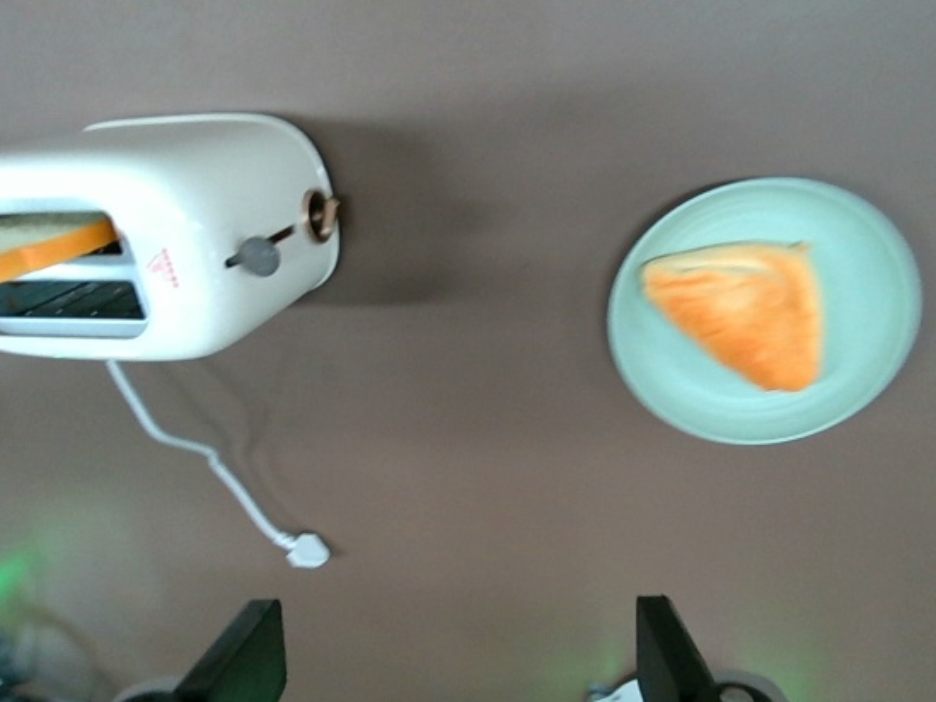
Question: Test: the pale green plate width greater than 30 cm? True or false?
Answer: False

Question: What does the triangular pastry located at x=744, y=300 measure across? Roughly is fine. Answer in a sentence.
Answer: The triangular pastry located at x=744, y=300 measures 10 cm across.

